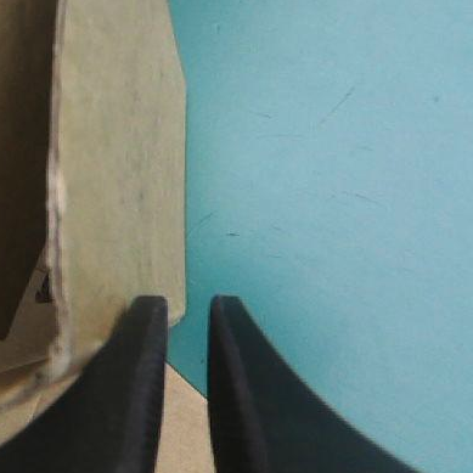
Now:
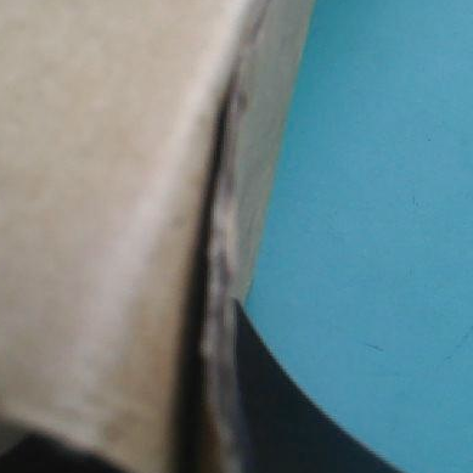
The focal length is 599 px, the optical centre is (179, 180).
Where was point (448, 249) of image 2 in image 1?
[319, 37]
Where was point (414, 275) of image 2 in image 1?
[288, 62]
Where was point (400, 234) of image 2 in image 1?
[280, 27]
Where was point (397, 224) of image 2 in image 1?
[277, 18]
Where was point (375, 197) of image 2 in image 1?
out of view
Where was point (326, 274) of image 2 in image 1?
[215, 68]
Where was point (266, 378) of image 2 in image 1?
on the gripper
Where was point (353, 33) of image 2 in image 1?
out of view
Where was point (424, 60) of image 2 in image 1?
out of view
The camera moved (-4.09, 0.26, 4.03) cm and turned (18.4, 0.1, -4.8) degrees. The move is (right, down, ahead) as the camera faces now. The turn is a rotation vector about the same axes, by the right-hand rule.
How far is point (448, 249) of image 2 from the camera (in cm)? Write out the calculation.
Same point in image 1: (319, 37)
Lens distortion: small
With the camera's turn undone = (319, 37) rotated by (-18.4, -0.1, 4.8) degrees = (318, 244)
Disparity in x = 318 - 448 = -130 px
Pixels from centre = 318 - 179 = 139 px
Depth = (focal length · move right - pixels from centre · move ahead) / disparity = (599 · (-4.09) - 139 · 4.03) / (-130) = (-2449.91 - 560.17) / (-130) = -3010.08 / (-130) = 23.2 cm
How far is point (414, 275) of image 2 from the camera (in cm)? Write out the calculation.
Same point in image 1: (288, 62)
Lens distortion: small
With the camera's turn undone = (288, 62) rotated by (-18.4, -0.1, 4.8) degrees = (287, 265)
Disparity in x = 287 - 414 = -127 px
Pixels from centre = 287 - 179 = 108 px
Depth = (focal length · move right - pixels from centre · move ahead) / disparity = (599 · (-4.09) - 108 · 4.03) / (-127) = (-2449.91 - 435.24) / (-127) = -2885.15 / (-127) = 22.7 cm
